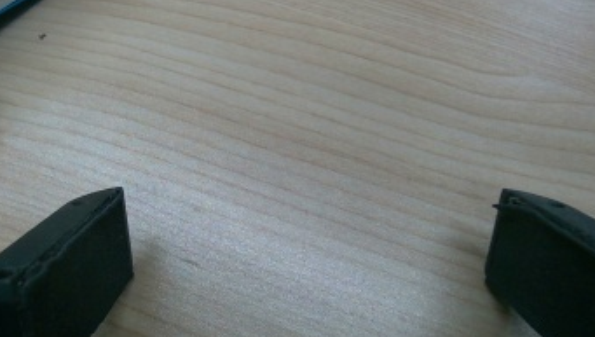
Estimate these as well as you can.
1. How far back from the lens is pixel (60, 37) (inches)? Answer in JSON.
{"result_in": 5.2}
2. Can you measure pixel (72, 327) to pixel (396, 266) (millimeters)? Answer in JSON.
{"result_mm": 74}
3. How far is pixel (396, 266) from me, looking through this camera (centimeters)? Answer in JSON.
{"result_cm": 9.9}
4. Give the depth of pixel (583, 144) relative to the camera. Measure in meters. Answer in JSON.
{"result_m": 0.120}
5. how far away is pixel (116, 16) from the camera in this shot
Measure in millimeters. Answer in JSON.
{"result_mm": 137}
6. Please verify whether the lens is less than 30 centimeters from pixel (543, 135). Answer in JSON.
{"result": true}
